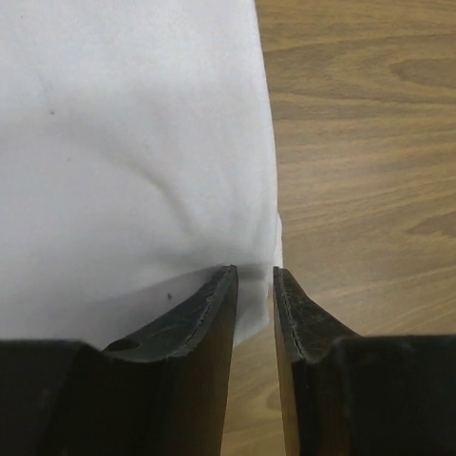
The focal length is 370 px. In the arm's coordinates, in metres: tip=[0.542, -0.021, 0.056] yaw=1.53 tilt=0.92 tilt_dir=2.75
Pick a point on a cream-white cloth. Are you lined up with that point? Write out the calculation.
Cream-white cloth: at (119, 165)
Where the gripper would land if lowered straight down: (254, 273)
Offset right in the image ≈ -0.049 m
Offset up in the image ≈ 0.043 m
Image right, in the arm's axes = (cos(yaw), sin(yaw)) = (cos(1.53), sin(1.53)) = (0.041, 0.999)
Image up, in the arm's axes = (-sin(yaw), cos(yaw)) = (-0.999, 0.041)
Move = offset right · image right + offset up · image up = -0.049 · (0.041, 0.999) + 0.043 · (-0.999, 0.041) = (-0.045, -0.047) m
Goal = tip + move = (0.542, -0.021) + (-0.045, -0.047) = (0.497, -0.068) m
Distance to move = √((-0.045)² + (-0.047)²) = 0.065 m
Lined up (within 0.02 m)? 0.065 ≥ 0.02, so no
